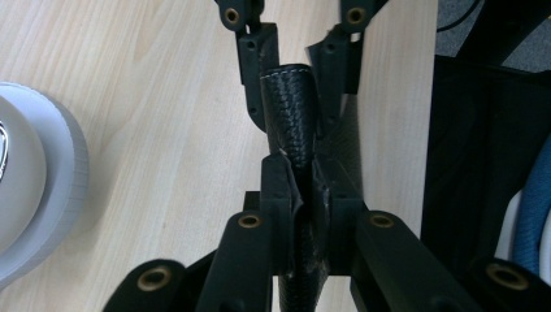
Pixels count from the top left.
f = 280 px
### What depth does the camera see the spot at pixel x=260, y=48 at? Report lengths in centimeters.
Maybe 9.5 cm.

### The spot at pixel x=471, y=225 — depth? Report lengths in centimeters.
Roughly 23.5 cm from the viewpoint.

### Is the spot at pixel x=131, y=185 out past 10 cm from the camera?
Yes.

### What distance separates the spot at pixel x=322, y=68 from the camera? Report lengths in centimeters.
9.7 cm, roughly.

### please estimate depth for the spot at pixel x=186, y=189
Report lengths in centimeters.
22.3 cm.

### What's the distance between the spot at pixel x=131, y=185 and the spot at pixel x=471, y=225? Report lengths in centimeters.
~28.2 cm

